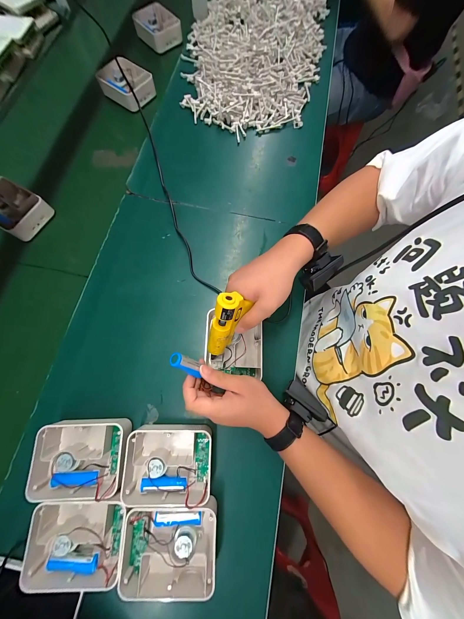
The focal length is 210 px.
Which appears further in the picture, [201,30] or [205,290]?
[201,30]

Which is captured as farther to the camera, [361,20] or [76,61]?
[361,20]

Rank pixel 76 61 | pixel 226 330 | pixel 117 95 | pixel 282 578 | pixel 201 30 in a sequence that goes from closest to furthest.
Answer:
1. pixel 226 330
2. pixel 282 578
3. pixel 117 95
4. pixel 201 30
5. pixel 76 61

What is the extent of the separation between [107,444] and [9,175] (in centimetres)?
86.1

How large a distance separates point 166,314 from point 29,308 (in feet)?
0.88

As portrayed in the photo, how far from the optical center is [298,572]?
22.87 inches

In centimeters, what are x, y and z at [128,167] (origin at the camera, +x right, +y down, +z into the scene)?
(-25.3, -34.8, 52.5)

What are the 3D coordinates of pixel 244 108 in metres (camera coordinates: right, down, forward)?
(0.032, -0.520, 0.555)

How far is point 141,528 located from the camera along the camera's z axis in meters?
0.32

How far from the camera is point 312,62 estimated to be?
62.3 cm

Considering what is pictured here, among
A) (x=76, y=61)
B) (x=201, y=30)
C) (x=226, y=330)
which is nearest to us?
(x=226, y=330)

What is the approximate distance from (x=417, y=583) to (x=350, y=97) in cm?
135.0

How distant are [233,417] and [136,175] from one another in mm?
553

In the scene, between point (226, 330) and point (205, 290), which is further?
point (205, 290)

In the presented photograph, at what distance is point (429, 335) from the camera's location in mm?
206

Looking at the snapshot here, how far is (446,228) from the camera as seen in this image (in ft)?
0.72

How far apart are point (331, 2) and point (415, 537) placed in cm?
134.5

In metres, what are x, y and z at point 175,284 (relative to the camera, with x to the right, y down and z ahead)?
(-0.117, -0.051, 0.443)

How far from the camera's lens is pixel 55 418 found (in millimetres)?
362

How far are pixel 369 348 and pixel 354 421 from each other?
9.3 centimetres

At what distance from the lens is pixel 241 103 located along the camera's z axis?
21.69 inches

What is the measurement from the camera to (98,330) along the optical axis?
41.9cm

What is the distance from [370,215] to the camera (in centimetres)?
35.9
